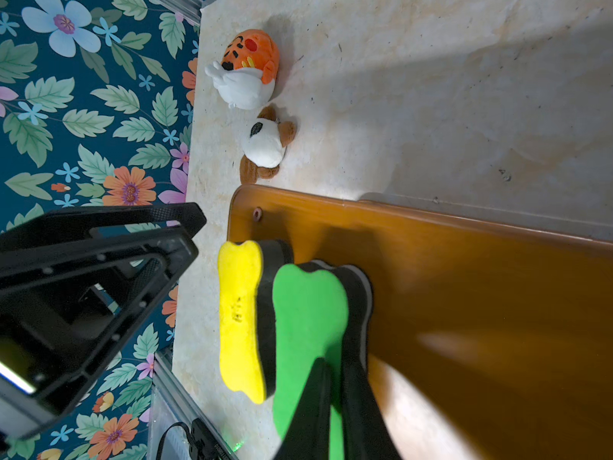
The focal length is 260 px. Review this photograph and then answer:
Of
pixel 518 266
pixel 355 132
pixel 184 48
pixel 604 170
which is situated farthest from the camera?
pixel 184 48

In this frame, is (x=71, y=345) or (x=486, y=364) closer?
(x=486, y=364)

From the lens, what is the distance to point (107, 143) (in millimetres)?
541

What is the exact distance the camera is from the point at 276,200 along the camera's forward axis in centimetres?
14.2

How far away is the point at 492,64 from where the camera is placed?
7.42 inches

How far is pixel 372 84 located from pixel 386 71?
0.68 inches

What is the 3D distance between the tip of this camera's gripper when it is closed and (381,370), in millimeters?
21

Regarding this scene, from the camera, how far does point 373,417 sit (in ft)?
0.215

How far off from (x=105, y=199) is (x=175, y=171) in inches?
5.62

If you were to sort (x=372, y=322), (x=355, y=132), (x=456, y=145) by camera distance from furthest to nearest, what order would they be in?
(x=355, y=132) → (x=456, y=145) → (x=372, y=322)

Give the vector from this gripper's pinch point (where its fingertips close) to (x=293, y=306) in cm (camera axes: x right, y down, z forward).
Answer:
(-1.4, -2.0, 0.9)

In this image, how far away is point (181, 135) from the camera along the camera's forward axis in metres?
0.629

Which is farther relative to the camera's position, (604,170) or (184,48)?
(184,48)

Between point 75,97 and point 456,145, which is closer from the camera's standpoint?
point 456,145

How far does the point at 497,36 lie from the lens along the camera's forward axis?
186 mm

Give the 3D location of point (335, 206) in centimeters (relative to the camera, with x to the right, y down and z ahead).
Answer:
(1.4, -1.0, 11.4)

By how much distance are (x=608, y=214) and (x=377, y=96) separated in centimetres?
20.2

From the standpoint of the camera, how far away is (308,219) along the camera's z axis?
0.125 m

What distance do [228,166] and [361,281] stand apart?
402 millimetres

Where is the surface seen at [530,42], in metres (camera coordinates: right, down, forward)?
(0.166, -0.129, 0.172)

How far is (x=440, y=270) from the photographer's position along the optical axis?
0.084 metres

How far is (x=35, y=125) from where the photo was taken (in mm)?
472

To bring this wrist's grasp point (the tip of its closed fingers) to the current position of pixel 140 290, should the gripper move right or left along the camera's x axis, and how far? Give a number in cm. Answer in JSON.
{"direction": "left", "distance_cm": 8.5}

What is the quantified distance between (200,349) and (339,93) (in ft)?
1.594

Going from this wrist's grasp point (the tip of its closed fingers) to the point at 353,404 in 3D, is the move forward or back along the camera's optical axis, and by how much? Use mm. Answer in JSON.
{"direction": "back", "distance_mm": 25}

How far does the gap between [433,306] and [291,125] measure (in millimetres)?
298

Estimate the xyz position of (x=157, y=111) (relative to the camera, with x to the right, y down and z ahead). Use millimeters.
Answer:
(-322, -242, 587)
